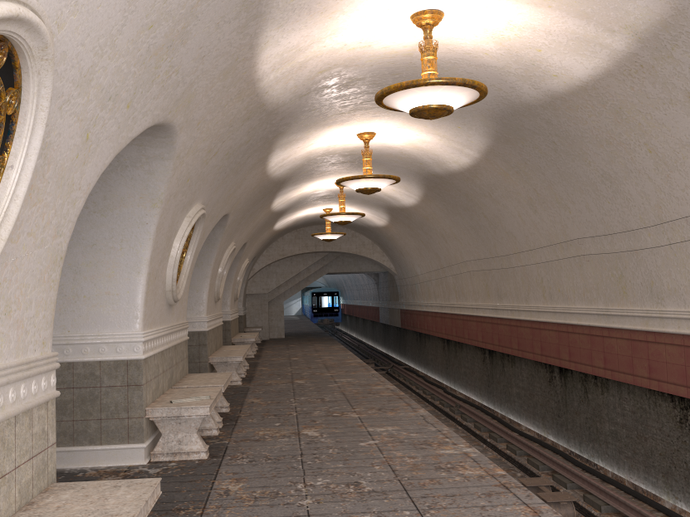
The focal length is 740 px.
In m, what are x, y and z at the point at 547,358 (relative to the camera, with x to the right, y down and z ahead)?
(3.27, 1.62, 12.04)

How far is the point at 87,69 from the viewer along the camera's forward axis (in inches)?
141

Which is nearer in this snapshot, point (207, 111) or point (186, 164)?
point (207, 111)

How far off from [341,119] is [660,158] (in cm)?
439

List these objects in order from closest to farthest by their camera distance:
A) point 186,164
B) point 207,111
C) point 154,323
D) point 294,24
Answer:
point 294,24 < point 207,111 < point 186,164 < point 154,323

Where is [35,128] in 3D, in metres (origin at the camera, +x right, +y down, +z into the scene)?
(-1.33, -0.56, 3.12)

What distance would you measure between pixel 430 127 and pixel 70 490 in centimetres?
792

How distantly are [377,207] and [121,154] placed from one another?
43.7 ft

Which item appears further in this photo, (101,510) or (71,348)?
(71,348)

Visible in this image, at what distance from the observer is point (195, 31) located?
4.63m

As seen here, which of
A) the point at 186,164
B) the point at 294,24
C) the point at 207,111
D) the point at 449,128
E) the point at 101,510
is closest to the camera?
the point at 101,510

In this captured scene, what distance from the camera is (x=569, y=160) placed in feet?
29.7

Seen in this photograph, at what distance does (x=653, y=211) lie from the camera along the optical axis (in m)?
8.01

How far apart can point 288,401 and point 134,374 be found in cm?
414

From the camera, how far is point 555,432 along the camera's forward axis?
1211 cm

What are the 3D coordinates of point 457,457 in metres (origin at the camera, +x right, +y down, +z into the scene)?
(1.02, 1.81, 6.75)

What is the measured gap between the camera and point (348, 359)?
1740 centimetres

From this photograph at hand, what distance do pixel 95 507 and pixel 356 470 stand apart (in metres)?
3.10

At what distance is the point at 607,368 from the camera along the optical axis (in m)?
9.85

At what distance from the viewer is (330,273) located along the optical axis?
2905 centimetres

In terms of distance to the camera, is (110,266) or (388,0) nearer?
(388,0)

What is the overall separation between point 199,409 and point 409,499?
245cm

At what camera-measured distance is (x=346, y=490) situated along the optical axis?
5718 mm
